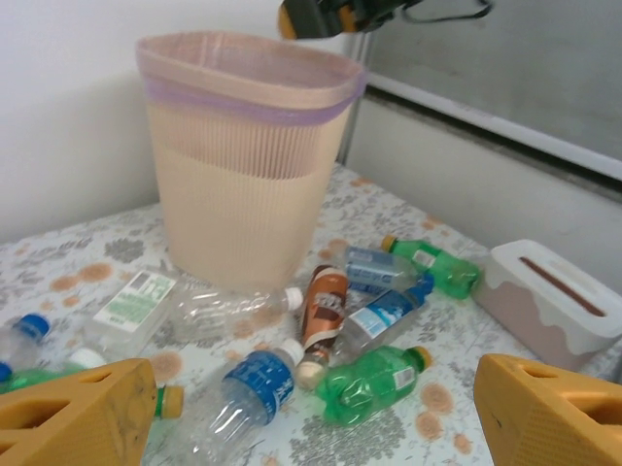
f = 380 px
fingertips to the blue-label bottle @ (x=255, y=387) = 0.301m.
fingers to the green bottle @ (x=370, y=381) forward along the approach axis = 0.221m.
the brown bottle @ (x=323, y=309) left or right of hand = Right.
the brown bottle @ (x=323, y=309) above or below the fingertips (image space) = Above.
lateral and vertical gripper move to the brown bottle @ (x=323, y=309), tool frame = 0.015m to the right, 0.218m down.
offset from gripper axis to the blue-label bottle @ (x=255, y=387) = 0.054m to the left, 0.220m down.
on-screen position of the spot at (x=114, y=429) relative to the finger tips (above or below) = Below.
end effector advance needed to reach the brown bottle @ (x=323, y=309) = 0.321m.
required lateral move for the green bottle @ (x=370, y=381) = Right.
